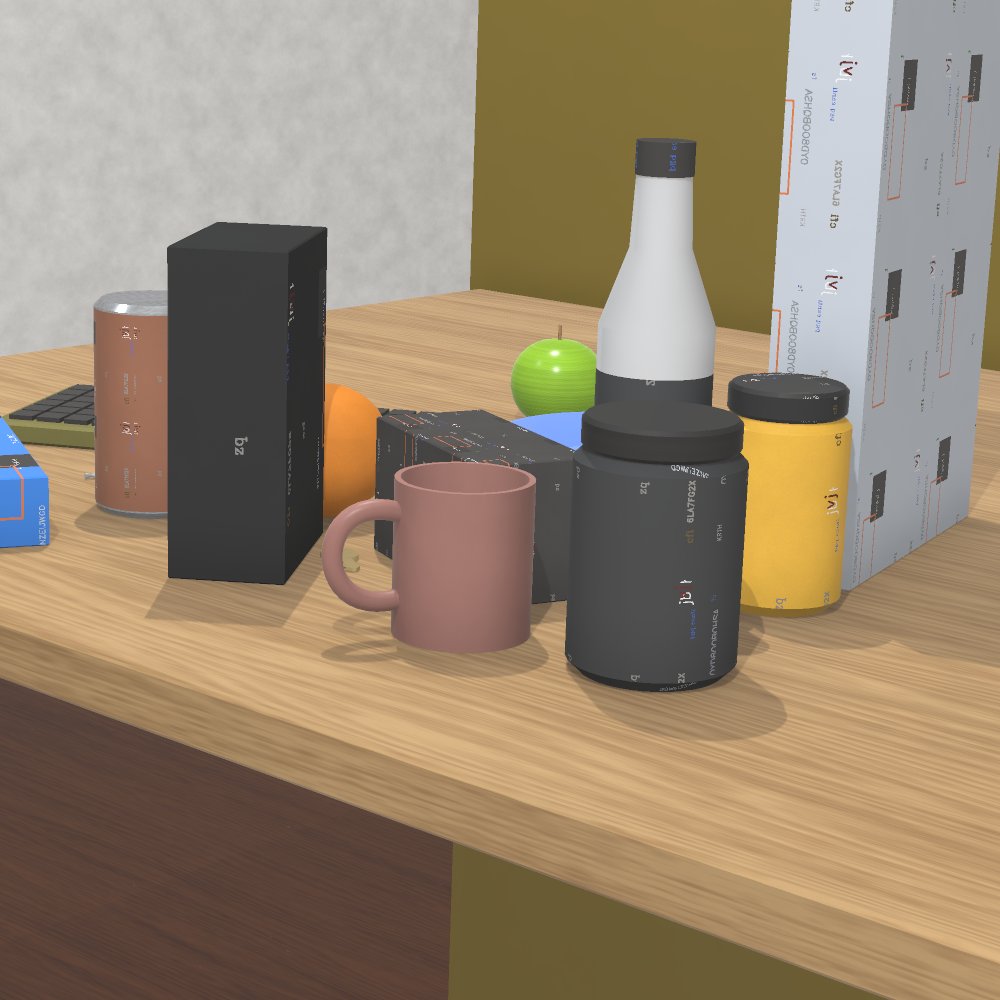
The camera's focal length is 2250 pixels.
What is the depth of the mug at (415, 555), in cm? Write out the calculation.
Real size ≈ 9.9 cm
Edge pixels: (322, 552), (532, 560)
Size in the image = √((532 - 322)² + (560 - 552)²) = 210 px
Depth = focal length × real size / size in the image = 2250 × 9.9 / 210 = 106.1 cm
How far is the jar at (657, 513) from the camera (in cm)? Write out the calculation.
Real size ≈ 13.4 cm
Edge pixels: (647, 691), (664, 401)
Size in the image = √((664 - 647)² + (691 - 401)²) = 290 px
Depth = focal length × real size / size in the image = 2250 × 13.4 / 290 = 104.0 cm
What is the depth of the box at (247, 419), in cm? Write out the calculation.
Real size ≈ 19.3 cm
Edge pixels: (247, 223), (247, 582)
Size in the image = 582 - 223 = 359 px
Depth = focal length × real size / size in the image = 2250 × 19.3 / 359 = 121.0 cm
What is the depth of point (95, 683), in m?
1.039
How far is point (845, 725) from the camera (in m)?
0.972
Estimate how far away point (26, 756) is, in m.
3.385
